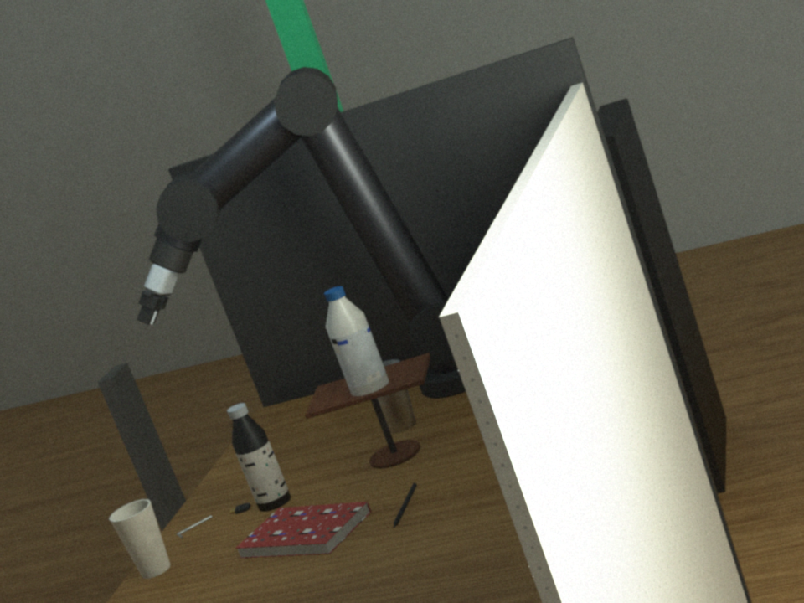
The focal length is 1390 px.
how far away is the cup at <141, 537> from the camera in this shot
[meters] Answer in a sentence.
The distance between the lens and the cup at <141, 537> is 2.08 m.
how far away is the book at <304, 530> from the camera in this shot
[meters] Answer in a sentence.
The distance between the lens and the book at <304, 530> is 2.03 m.
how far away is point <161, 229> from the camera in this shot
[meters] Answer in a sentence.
The distance between the lens and point <161, 229> is 2.37 m.
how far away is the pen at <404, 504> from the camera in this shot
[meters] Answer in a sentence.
The distance between the lens and the pen at <404, 504> is 2.02 m.
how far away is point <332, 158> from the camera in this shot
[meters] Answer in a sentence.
The distance between the lens and point <332, 158> is 2.32 m.
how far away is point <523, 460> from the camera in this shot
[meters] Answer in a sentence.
The distance between the lens and point <523, 460> is 1.41 m.
